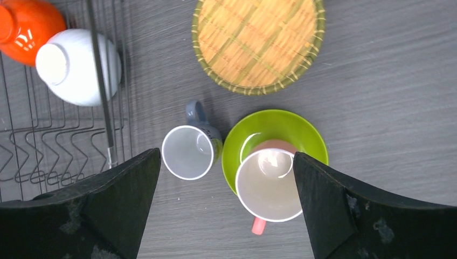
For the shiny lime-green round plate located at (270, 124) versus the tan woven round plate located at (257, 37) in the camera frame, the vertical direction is down.
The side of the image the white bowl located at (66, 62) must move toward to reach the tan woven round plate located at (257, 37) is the right.
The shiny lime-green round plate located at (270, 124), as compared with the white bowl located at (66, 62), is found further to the right in the image.
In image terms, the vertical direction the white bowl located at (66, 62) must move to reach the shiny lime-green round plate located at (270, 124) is down.
